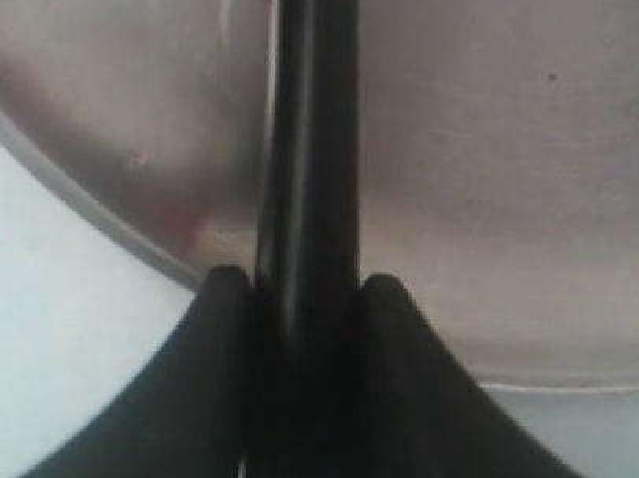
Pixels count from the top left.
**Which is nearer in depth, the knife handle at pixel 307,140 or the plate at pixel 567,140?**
The knife handle.

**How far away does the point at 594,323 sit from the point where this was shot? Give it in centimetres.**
About 15.2 centimetres.

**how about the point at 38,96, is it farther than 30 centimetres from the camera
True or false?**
False.

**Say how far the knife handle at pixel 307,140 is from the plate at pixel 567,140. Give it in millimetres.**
About 60 millimetres.

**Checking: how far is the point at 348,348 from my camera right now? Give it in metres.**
About 0.116 metres.

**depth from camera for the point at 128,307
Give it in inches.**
About 6.1 inches.

